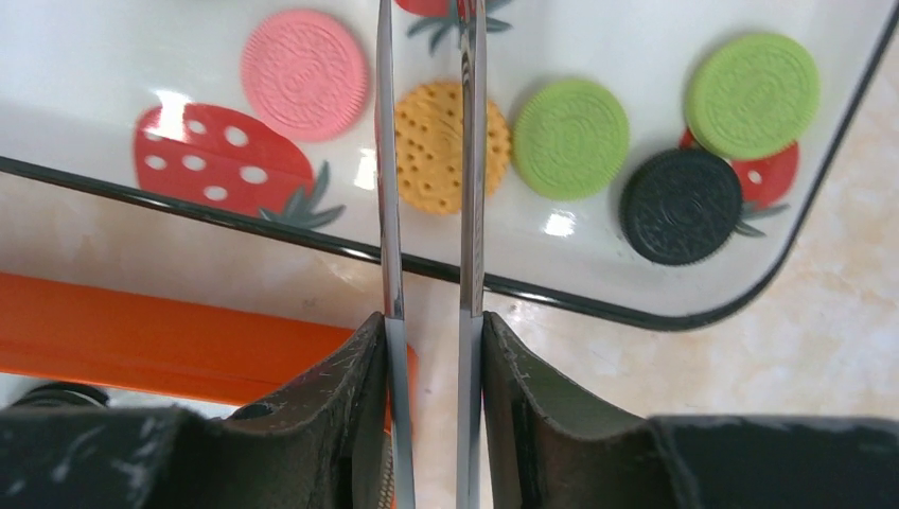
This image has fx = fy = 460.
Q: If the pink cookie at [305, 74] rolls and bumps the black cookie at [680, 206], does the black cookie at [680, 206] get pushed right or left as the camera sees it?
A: right
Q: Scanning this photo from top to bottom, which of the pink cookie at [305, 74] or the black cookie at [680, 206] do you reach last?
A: the black cookie
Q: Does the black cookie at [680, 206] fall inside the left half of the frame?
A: no
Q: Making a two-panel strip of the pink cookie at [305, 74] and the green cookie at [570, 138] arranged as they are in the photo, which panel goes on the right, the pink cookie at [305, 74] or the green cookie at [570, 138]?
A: the green cookie
